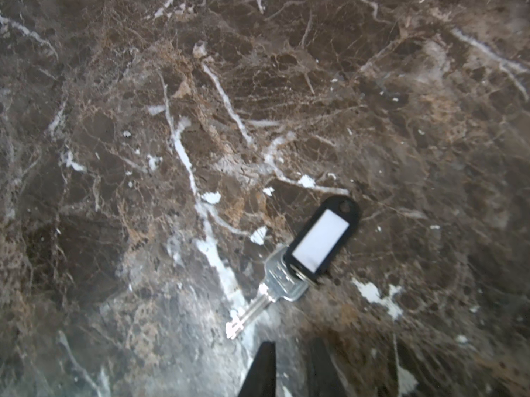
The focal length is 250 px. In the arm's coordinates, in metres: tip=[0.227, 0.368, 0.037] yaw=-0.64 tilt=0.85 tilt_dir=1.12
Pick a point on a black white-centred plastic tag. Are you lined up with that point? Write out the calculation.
Black white-centred plastic tag: at (298, 255)
Going straight down, the gripper lands at: (299, 346)
Offset right in the image: about 0.002 m
Offset up in the image: about 0.040 m
Image right, in the arm's axes = (cos(yaw), sin(yaw)) = (cos(-0.64), sin(-0.64)) = (0.802, -0.597)
Image up, in the arm's axes = (-sin(yaw), cos(yaw)) = (0.597, 0.802)
Move = offset right * image right + offset up * image up = 0.002 * (0.802, -0.597) + 0.040 * (0.597, 0.802) = (0.025, 0.031) m
Target = tip + move = (0.227, 0.368) + (0.025, 0.031) = (0.252, 0.399) m
Distance to move = sqrt(0.025^2 + 0.031^2) = 0.040 m
Lined up (within 0.02 m)? 0.040 >= 0.02, so no
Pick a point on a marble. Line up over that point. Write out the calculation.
Marble: at (475, 148)
Going straight down, the gripper lands at: (299, 346)
Offset right in the image: about 0.095 m
Offset up in the image: about 0.090 m
Image right, in the arm's axes = (cos(yaw), sin(yaw)) = (cos(-0.64), sin(-0.64)) = (0.802, -0.597)
Image up, in the arm's axes = (-sin(yaw), cos(yaw)) = (0.597, 0.802)
Move = offset right * image right + offset up * image up = 0.095 * (0.802, -0.597) + 0.090 * (0.597, 0.802) = (0.130, 0.015) m
Target = tip + move = (0.227, 0.368) + (0.130, 0.015) = (0.357, 0.383) m
Distance to move = sqrt(0.130^2 + 0.015^2) = 0.131 m
Already lined up (within 0.02 m)? 0.131 >= 0.02, so no
